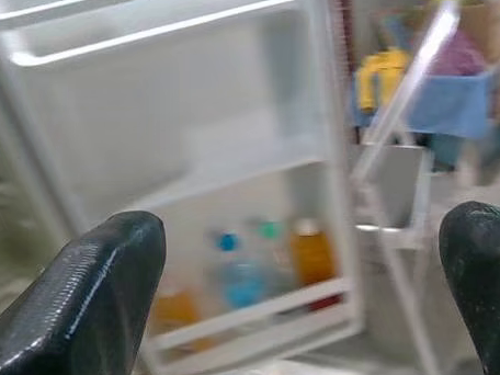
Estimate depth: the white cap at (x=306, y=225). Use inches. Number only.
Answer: 27.0
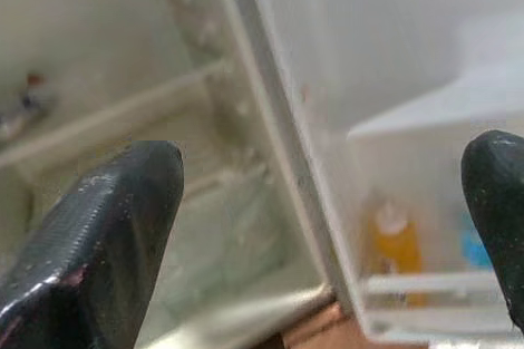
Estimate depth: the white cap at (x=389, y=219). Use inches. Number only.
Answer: 21.0
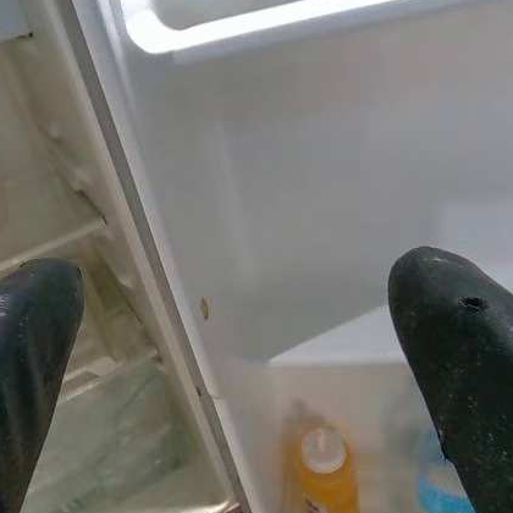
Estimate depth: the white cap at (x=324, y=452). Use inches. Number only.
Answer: 16.6
